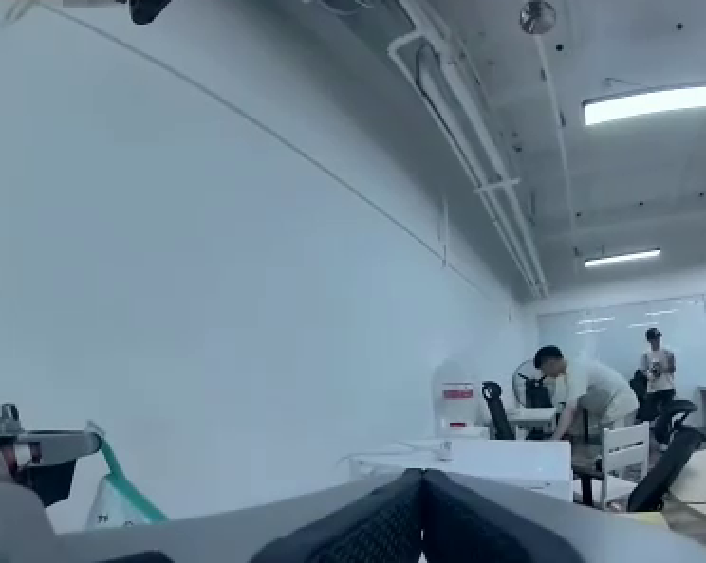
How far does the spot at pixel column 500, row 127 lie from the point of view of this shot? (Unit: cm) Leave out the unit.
247.1
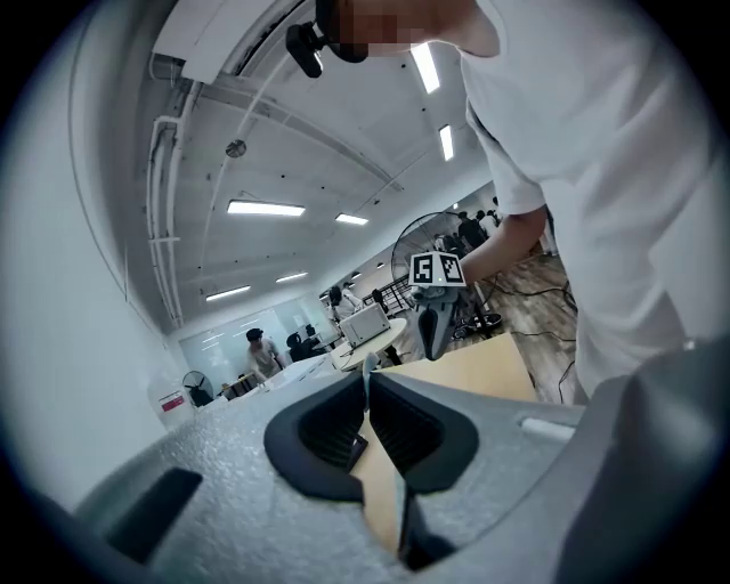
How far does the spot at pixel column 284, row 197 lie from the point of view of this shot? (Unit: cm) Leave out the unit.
321.2
